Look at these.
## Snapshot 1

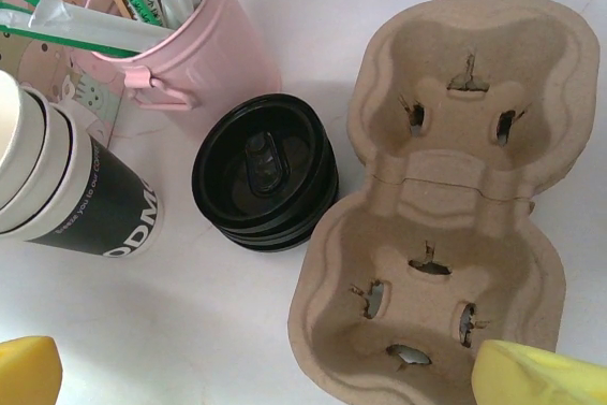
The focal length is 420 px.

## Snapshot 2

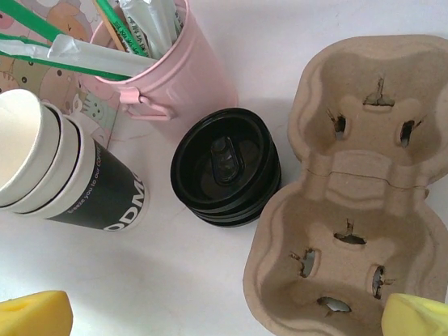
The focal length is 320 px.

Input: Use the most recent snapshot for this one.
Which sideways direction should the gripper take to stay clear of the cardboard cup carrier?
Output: Left.
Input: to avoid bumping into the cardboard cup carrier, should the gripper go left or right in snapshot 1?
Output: Left.
